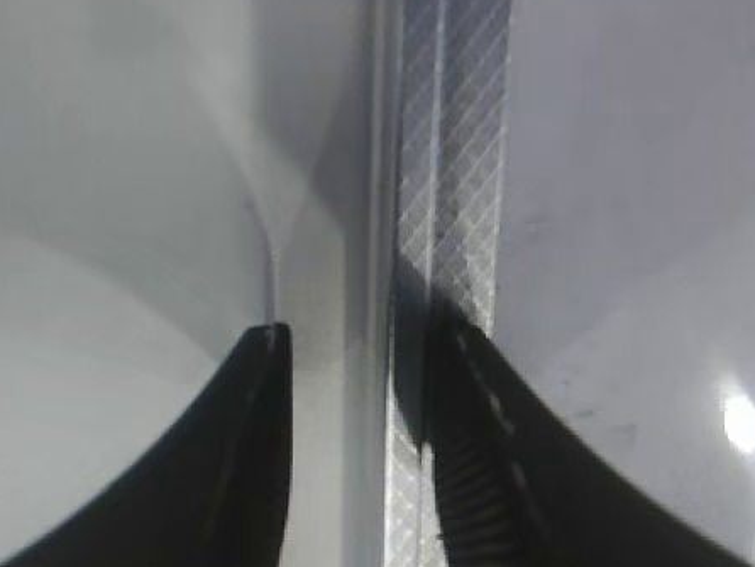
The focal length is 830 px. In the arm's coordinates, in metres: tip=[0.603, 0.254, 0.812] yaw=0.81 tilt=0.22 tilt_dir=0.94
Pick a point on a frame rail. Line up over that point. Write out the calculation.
Frame rail: pixel (442, 127)
Where the gripper would land: (355, 380)
Error right in the image: about 0.012 m
Error up in the image: about 0.039 m
Image right, in the arm's axes = (cos(yaw), sin(yaw)) = (cos(0.81), sin(0.81)) = (0.689, 0.724)
Image up, in the arm's axes = (-sin(yaw), cos(yaw)) = (-0.724, 0.689)
Move = error right * image right + error up * image up = 0.012 * (0.689, 0.724) + 0.039 * (-0.724, 0.689) = (-0.020, 0.036) m
Goal = tip + move = (0.603, 0.254) + (-0.020, 0.036) = (0.583, 0.290) m
Distance to move = sqrt((-0.020)^2 + 0.036^2) = 0.041 m
Lined up already (within 0.02 m)? 0.041 >= 0.02, so no
